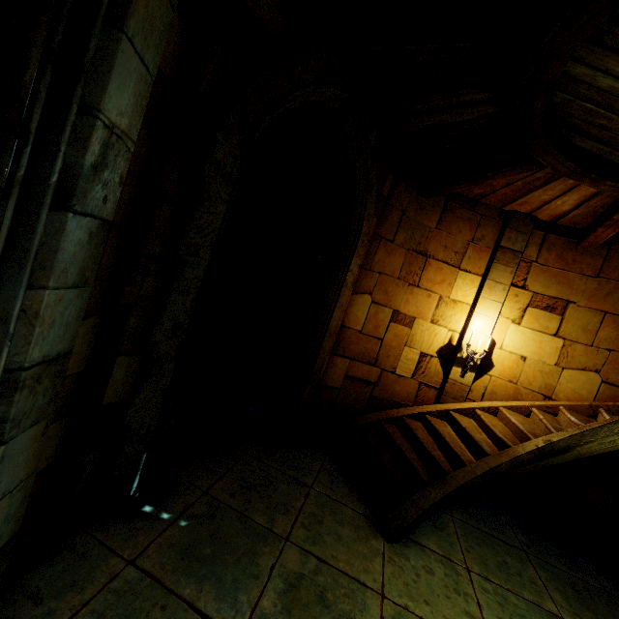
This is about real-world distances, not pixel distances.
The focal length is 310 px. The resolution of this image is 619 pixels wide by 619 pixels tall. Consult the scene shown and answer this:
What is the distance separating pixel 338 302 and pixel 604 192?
4455mm

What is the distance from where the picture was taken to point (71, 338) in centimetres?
164

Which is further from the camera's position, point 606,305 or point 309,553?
point 606,305

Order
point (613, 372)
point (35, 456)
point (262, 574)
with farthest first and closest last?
point (613, 372)
point (262, 574)
point (35, 456)

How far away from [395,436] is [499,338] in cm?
307

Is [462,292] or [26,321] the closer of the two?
[26,321]

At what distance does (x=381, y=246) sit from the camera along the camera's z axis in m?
6.15

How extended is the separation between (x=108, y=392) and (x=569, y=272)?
7941mm

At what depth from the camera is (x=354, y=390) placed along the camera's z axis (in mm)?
6559

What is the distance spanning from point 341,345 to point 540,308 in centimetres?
414

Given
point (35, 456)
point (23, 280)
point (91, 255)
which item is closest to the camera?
point (23, 280)

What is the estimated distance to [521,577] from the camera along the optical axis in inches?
167

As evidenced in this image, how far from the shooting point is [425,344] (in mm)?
6707

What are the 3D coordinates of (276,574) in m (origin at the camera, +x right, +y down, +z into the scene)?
(-0.33, 2.62, 3.05)

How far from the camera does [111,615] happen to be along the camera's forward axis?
2297 millimetres

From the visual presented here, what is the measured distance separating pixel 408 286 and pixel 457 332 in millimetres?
1478

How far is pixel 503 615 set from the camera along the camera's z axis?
3.51 metres

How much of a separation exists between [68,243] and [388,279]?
5673mm

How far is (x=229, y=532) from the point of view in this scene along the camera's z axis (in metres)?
3.35

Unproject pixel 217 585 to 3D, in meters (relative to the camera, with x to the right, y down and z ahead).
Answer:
(-0.82, 2.47, 2.76)

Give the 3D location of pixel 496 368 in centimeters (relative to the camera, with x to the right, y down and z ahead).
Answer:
(394, 123, 652)

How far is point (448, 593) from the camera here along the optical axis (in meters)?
3.55

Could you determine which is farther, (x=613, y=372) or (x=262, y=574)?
(x=613, y=372)
